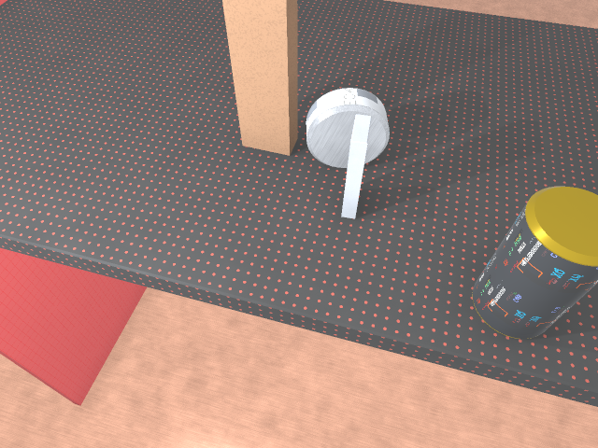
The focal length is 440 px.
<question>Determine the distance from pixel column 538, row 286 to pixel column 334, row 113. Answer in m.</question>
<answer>0.231</answer>
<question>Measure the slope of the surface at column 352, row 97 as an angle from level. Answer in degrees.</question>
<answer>2</answer>
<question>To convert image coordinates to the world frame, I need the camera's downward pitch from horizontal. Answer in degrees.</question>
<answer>53</answer>
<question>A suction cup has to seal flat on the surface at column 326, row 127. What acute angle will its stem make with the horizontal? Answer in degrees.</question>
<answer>0</answer>
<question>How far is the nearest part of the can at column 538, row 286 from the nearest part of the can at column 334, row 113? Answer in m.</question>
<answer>0.156</answer>
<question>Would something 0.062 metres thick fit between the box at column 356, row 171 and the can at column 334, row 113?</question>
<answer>nope</answer>
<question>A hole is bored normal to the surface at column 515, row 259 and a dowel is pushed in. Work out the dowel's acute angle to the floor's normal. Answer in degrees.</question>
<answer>90</answer>
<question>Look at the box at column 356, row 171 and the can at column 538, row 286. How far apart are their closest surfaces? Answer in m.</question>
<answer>0.126</answer>
